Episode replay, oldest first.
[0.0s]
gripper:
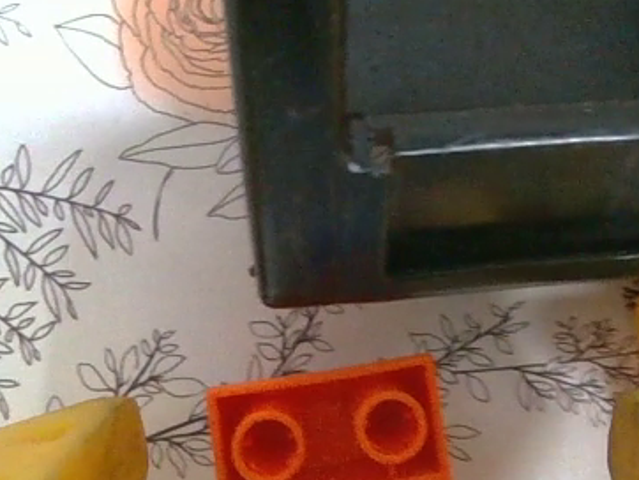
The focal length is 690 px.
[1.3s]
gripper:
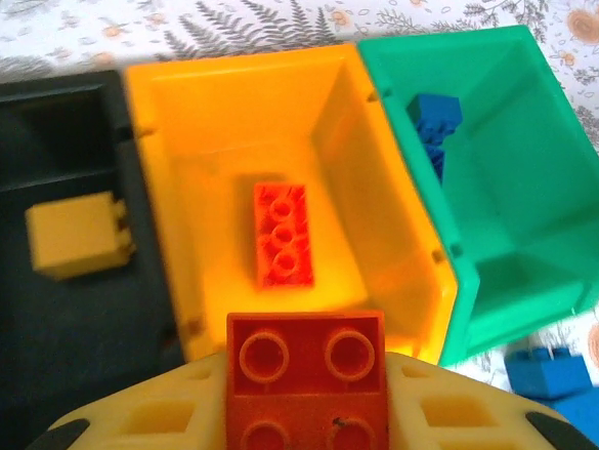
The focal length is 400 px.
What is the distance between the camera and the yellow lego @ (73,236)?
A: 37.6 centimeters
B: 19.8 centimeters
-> B
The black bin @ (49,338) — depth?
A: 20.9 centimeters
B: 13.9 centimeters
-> A
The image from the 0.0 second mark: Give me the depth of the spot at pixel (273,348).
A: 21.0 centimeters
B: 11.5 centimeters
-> B
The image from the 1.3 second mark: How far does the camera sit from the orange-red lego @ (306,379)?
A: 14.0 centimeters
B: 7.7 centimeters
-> B
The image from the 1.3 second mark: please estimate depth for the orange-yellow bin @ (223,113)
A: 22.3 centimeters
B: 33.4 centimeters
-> A
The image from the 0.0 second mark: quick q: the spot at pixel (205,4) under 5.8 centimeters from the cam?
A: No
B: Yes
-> A
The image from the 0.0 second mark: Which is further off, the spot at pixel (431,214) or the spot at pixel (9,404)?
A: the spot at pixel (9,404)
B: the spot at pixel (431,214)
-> A
